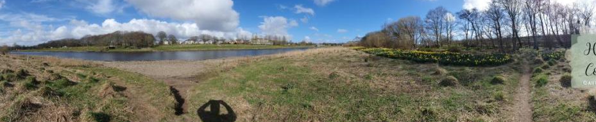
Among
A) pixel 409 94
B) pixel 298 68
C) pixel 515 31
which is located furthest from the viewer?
pixel 515 31

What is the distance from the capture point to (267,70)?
14.9 m

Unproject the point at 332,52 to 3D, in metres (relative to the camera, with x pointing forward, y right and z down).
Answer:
(34.07, 4.13, -1.08)

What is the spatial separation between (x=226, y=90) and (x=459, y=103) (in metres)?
7.11

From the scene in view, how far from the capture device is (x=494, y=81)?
1004 centimetres

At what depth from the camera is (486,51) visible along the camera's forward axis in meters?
37.2

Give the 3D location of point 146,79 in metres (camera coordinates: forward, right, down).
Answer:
(11.94, -7.19, 0.90)

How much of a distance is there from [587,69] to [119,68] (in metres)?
23.1

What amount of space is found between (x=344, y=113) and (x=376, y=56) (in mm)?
18205

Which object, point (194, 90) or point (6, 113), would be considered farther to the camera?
point (194, 90)

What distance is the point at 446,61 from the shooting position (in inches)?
647

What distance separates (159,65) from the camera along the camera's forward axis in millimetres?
22062

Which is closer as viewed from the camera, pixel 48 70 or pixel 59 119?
pixel 59 119

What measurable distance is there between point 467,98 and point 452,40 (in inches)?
2412

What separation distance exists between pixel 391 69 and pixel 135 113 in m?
12.4

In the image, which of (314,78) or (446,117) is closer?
(446,117)

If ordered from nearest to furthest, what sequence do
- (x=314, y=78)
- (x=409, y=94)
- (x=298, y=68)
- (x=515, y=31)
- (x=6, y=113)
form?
(x=6, y=113) → (x=409, y=94) → (x=314, y=78) → (x=298, y=68) → (x=515, y=31)

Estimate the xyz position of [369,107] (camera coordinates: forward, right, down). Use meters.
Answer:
(7.31, 1.87, 1.25)

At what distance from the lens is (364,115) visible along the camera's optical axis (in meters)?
6.66

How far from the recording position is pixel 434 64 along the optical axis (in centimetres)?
1588

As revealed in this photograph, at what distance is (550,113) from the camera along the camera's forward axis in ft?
20.7

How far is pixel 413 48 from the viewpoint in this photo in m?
45.1

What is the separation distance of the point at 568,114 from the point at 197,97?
9322 millimetres
